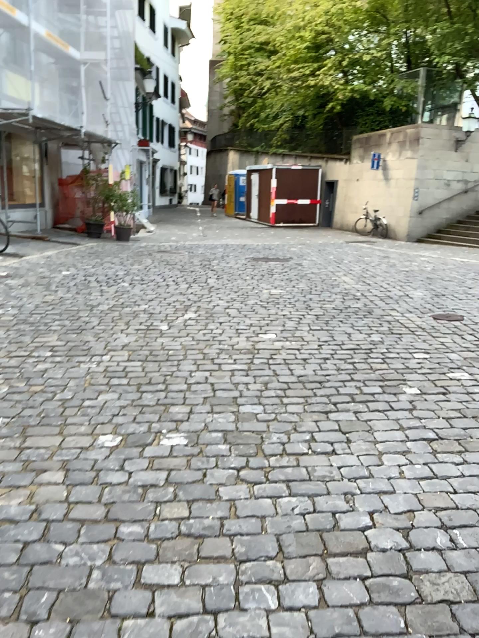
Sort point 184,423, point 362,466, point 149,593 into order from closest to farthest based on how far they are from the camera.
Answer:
point 149,593 < point 362,466 < point 184,423

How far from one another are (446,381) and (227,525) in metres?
2.14

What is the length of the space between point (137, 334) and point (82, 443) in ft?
6.75

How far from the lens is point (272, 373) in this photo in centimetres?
381

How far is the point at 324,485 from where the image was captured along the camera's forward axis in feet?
7.88

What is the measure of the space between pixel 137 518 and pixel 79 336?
2.84 meters

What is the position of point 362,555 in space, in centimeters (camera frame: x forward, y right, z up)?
(196, 45, -88)

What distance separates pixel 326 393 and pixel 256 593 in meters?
1.78

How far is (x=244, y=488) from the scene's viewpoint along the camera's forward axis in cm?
239

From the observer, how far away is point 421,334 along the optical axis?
4762 millimetres

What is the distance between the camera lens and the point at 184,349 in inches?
173

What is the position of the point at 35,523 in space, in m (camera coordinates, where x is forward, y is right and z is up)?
(2.17, -0.83, -0.84)

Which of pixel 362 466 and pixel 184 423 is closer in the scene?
pixel 362 466

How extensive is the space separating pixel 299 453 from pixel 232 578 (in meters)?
0.92

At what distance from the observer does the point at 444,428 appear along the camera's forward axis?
2938 mm

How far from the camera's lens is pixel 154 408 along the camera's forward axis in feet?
10.6

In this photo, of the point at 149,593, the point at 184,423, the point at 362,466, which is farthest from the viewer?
the point at 184,423

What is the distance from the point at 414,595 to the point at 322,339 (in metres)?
2.94

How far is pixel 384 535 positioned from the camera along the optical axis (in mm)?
2070

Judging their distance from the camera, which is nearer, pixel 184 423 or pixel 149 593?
pixel 149 593

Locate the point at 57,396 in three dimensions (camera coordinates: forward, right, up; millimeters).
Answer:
(3439, -1178, -510)

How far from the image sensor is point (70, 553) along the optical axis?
6.55 feet

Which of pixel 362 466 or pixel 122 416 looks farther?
pixel 122 416
